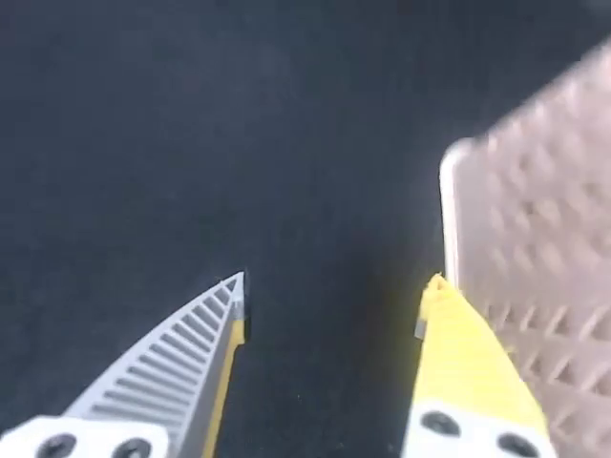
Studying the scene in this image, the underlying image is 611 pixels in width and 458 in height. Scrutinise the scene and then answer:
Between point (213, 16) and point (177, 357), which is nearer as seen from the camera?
point (177, 357)

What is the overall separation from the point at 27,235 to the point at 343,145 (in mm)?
162

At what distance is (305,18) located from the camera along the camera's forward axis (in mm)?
237

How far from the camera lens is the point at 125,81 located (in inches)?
8.78

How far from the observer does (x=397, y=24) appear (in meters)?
0.238

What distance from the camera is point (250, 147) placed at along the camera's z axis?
22.0 cm

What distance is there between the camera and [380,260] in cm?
21.5

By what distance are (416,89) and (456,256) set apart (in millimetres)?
90

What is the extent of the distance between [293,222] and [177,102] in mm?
86

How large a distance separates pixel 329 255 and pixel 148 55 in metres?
0.139

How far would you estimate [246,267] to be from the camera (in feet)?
0.698

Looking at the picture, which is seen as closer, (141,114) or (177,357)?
(177,357)

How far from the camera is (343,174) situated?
0.220 meters

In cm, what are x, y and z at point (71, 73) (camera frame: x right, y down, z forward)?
(-11.4, -7.6, 22.3)

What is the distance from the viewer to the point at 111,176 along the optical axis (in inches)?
8.53

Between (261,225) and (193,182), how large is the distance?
0.132ft

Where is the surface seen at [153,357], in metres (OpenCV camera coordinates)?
(-0.030, 0.029, 0.094)

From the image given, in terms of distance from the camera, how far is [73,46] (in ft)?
0.737

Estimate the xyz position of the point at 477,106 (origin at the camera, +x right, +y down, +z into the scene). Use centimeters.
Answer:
(9.8, -6.1, 23.1)

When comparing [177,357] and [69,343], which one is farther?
[69,343]
